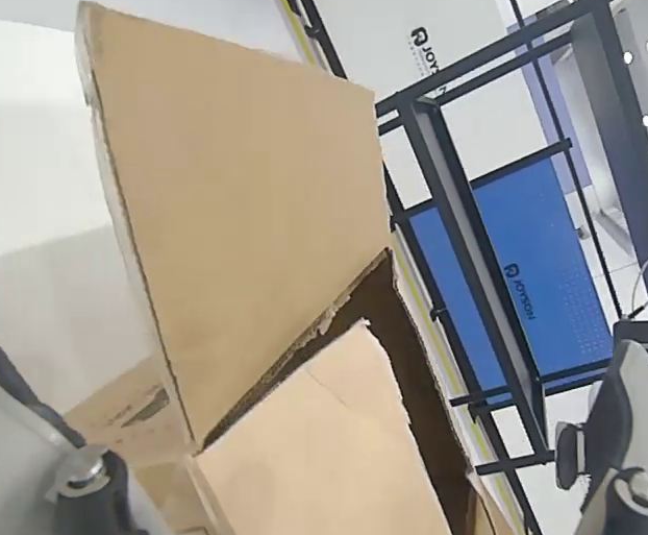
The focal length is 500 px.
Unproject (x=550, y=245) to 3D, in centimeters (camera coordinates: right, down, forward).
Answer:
(133.4, -13.6, 285.7)

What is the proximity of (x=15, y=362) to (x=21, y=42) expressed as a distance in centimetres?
22.8

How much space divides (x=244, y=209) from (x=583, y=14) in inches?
31.40

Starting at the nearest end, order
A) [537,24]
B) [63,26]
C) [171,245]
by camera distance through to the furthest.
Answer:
[171,245], [537,24], [63,26]

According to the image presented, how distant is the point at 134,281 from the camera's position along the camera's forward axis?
0.137 m

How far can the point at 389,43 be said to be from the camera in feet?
9.436

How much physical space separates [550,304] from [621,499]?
3159 millimetres

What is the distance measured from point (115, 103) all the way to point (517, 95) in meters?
2.971

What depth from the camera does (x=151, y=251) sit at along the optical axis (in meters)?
0.139

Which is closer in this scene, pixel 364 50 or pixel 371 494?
pixel 371 494

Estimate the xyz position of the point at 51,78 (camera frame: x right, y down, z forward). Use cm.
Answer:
(-19.2, -13.3, 38.2)

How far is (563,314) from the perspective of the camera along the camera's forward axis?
2912 mm

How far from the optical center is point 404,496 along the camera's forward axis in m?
0.250

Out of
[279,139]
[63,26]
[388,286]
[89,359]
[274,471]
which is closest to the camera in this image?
[274,471]

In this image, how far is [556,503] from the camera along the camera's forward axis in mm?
3090

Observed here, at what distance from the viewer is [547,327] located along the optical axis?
296.4cm

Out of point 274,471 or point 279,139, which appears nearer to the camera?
point 274,471

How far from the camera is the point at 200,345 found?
0.514 ft

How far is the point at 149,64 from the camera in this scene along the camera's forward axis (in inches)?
5.64

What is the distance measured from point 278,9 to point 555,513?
358.2cm

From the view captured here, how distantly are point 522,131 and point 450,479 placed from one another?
8.898 ft

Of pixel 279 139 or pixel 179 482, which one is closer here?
pixel 179 482

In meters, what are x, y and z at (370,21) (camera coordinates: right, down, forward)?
(0.260, -1.356, 2.890)
